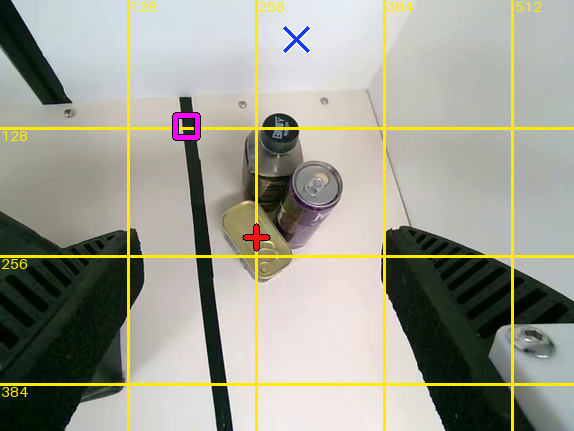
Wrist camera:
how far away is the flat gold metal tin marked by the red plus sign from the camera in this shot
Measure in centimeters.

44.3

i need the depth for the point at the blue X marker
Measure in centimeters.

49.5

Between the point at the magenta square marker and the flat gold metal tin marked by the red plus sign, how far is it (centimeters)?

22.2

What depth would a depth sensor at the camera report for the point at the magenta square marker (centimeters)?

53.9

